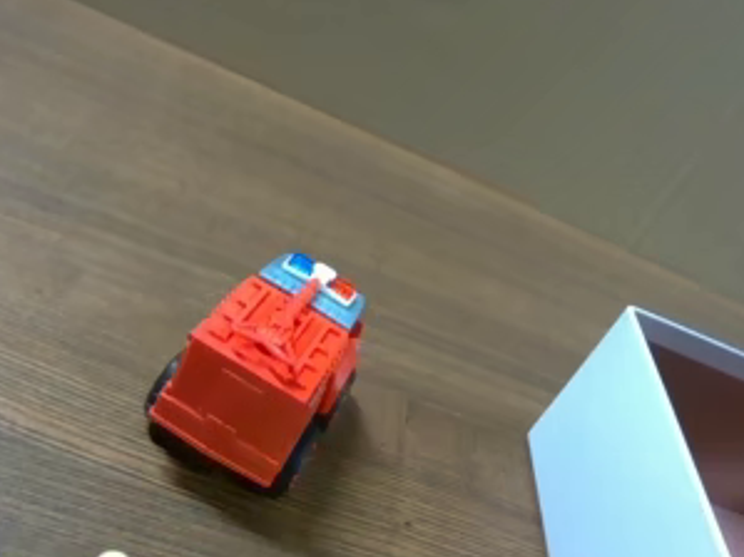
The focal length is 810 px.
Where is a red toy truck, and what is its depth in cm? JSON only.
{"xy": [250, 389], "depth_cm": 27.0}
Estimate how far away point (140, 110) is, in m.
0.498
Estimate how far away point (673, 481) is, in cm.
28.9
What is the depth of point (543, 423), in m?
0.400
